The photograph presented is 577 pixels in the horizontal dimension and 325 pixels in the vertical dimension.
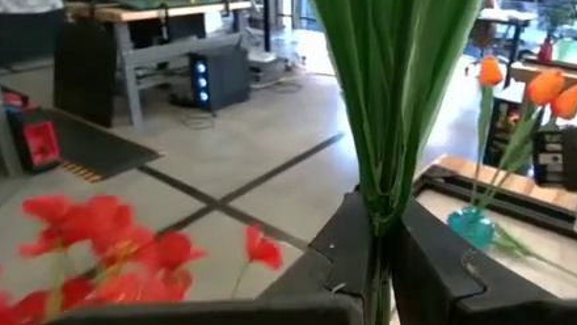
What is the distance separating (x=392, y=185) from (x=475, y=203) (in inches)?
29.05

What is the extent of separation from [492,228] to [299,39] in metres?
5.12

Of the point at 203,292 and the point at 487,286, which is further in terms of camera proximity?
the point at 203,292

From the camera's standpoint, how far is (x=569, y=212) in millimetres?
744

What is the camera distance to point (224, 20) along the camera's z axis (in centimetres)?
387.6

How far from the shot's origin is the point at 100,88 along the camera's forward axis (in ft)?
10.79

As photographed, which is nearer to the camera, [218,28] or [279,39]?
[218,28]

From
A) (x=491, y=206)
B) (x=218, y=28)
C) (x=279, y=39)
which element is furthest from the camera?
(x=279, y=39)

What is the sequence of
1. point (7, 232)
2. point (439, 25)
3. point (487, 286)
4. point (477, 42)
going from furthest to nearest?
point (477, 42) > point (7, 232) > point (439, 25) > point (487, 286)

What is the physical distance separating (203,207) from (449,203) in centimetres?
173.0

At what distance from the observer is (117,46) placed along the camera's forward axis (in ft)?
10.15

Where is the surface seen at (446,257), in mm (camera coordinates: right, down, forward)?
(26, 16, 69)

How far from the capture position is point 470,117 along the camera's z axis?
353.3 centimetres

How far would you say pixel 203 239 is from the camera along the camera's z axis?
210.6 centimetres

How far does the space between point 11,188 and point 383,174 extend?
2.93m

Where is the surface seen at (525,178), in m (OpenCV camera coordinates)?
(0.514, 0.037, 0.869)

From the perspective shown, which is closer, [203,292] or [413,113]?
[413,113]

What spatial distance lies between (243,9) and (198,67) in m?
0.71

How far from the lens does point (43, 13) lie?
4.61m

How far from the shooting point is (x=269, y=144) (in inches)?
121.54

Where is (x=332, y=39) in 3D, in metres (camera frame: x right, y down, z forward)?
(0.009, -0.025, 0.086)

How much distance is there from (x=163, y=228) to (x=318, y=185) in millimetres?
891

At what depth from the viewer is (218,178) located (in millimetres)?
2637
